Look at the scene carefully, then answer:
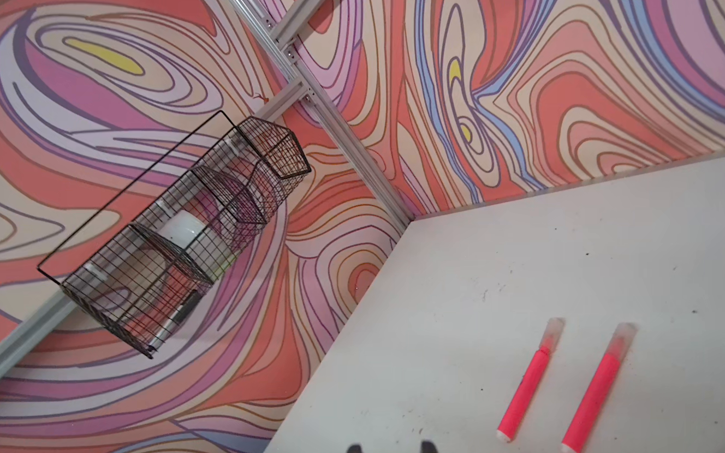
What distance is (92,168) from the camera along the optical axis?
23.54 inches

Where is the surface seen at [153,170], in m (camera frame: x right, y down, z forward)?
(-0.343, -0.084, 0.639)

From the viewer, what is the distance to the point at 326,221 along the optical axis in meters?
0.814

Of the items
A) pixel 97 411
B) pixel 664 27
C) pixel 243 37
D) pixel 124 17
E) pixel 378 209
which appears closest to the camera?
pixel 664 27

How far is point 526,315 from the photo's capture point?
0.446 m

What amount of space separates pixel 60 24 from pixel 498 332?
76.3 centimetres

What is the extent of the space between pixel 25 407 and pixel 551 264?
29.20 inches

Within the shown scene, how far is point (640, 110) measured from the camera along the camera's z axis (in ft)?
1.581

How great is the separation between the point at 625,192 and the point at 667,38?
0.572 ft

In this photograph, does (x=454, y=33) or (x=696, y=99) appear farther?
(x=454, y=33)

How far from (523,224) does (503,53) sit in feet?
0.805

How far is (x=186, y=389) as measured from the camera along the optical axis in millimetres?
628

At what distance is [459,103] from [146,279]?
22.97 inches

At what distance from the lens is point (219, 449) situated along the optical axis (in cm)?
63.8

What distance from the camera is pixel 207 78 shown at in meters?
0.714

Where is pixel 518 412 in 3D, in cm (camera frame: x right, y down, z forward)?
(16.0, 17.9, 35.3)

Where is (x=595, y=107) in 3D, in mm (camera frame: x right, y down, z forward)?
(333, -157, 515)

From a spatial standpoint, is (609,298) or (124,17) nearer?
(609,298)

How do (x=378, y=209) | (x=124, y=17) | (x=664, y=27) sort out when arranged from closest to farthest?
(x=664, y=27) → (x=124, y=17) → (x=378, y=209)

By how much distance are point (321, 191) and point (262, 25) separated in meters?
0.319

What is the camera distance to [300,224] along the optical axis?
2.556ft

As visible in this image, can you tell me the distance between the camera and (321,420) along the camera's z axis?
0.568 m

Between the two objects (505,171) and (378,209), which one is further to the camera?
(378,209)
